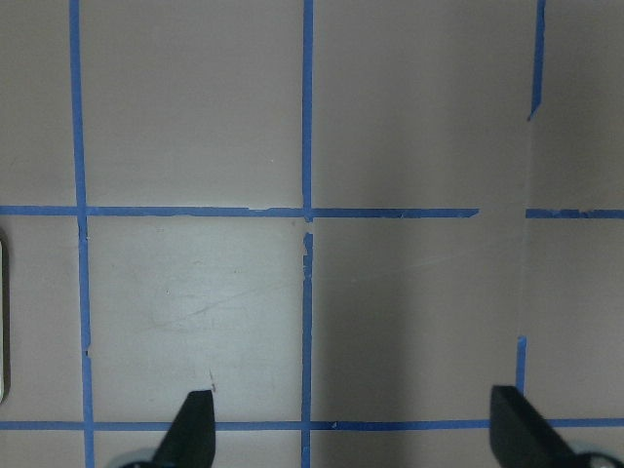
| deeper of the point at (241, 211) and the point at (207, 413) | the point at (241, 211) |
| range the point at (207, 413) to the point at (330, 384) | 15.1 inches |
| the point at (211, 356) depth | 19.5 inches |
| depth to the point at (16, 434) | 19.5 inches |
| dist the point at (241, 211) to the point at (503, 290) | 11.7 inches |
